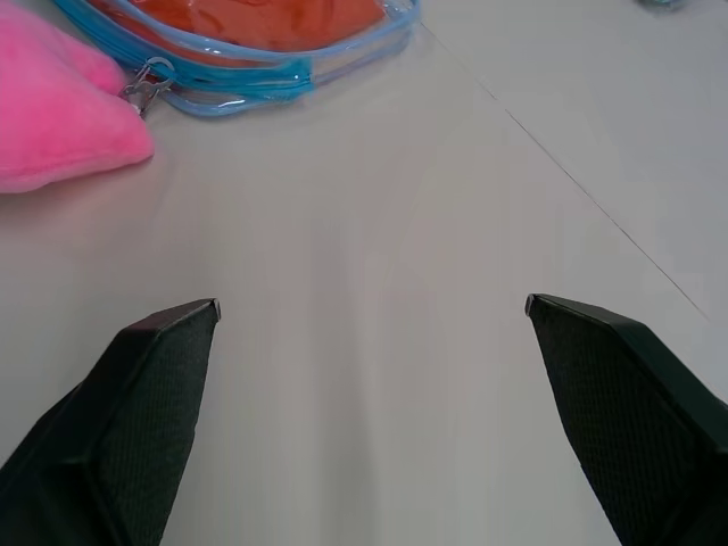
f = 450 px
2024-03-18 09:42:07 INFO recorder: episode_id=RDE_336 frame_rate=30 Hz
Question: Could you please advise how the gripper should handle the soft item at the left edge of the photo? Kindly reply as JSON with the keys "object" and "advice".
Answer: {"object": "pink plush item", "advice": "Bring it fully into view first, then close gently around its soft body and lift slowly, avoiding the metal clasp or zipper pull beside it."}

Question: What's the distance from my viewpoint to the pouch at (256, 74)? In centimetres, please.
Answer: 23.8 cm.

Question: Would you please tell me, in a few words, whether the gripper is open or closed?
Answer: It is open.

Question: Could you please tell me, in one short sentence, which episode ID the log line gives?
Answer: The episode ID is RDE_336.

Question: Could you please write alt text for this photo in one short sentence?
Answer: Two dark gripper fingers over a pale surface, with a pink plush item and a clear, blue-trimmed pouch near the top left.

